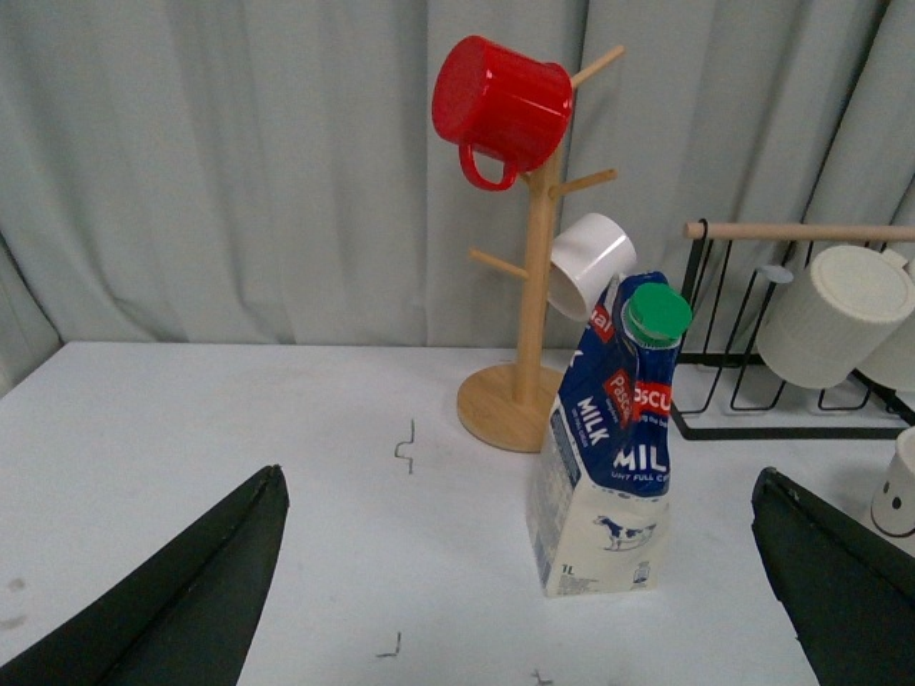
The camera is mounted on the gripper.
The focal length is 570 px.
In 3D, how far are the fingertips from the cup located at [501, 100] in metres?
The cup located at [501, 100] sits 0.303 meters from the gripper's fingertips.
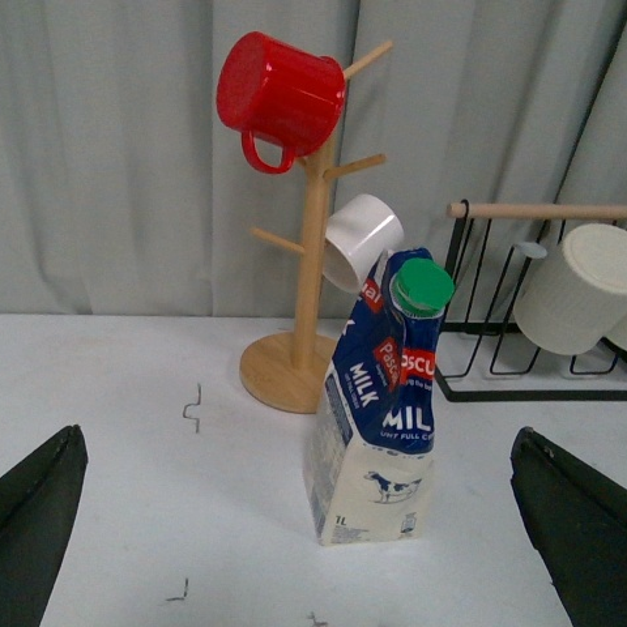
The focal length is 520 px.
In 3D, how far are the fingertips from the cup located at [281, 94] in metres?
The cup located at [281, 94] sits 0.303 meters from the gripper's fingertips.
